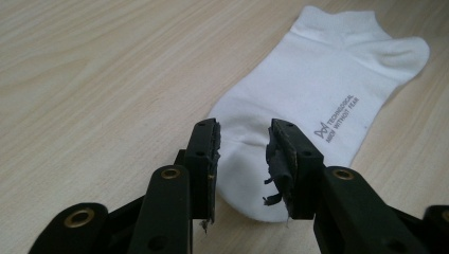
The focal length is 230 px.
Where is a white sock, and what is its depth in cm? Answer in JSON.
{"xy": [323, 82], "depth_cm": 15.8}
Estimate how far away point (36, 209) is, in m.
0.113
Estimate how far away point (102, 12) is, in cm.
17.9
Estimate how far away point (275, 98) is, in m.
0.149
